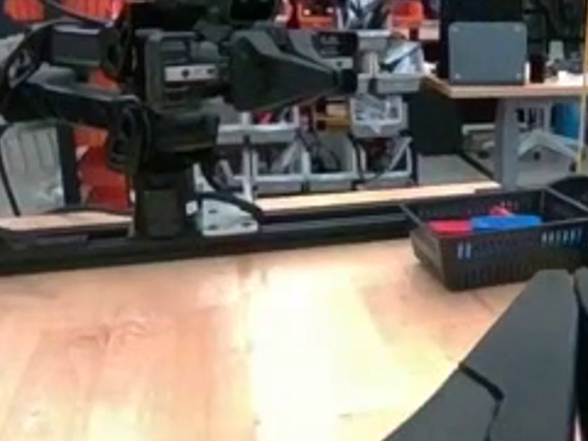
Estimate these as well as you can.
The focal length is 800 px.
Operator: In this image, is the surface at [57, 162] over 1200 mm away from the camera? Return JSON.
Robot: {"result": true}
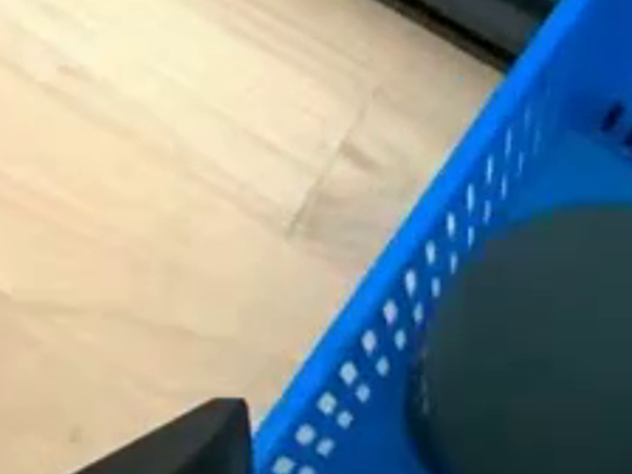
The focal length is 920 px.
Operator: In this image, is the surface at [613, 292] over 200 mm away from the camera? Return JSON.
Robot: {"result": false}
